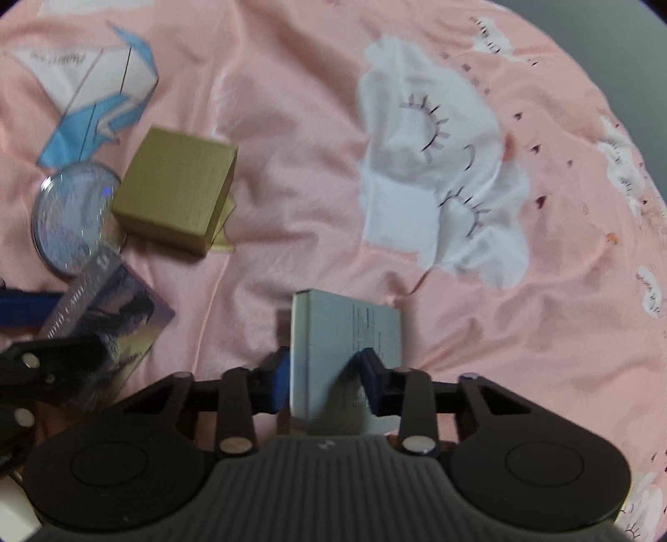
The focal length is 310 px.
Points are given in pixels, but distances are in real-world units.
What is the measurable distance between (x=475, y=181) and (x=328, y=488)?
0.849 ft

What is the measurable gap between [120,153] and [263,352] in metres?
0.16

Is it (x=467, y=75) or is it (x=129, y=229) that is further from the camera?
(x=467, y=75)

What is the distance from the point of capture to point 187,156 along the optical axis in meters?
0.15

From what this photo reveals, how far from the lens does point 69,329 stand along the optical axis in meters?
0.10

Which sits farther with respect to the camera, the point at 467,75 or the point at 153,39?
the point at 467,75

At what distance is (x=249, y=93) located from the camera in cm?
19.5

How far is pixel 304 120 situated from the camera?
7.61 inches

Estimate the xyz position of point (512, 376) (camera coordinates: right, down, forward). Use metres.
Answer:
(0.135, 0.070, 0.192)

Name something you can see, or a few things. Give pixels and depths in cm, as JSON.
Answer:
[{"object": "flat grey box", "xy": [346, 342], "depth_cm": 14.0}, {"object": "gold box", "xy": [175, 196], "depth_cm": 14.8}]

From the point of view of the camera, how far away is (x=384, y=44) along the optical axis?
205mm

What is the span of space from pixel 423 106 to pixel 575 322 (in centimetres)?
21.7

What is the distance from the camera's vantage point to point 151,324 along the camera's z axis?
15.3 cm

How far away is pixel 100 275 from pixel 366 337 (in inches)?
5.20

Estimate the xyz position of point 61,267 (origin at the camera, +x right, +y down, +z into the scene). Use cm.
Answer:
(-15.2, -0.8, 13.0)

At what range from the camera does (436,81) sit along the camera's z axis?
0.21 metres

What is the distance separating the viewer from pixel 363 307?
154 mm

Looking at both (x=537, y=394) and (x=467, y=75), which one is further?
(x=467, y=75)
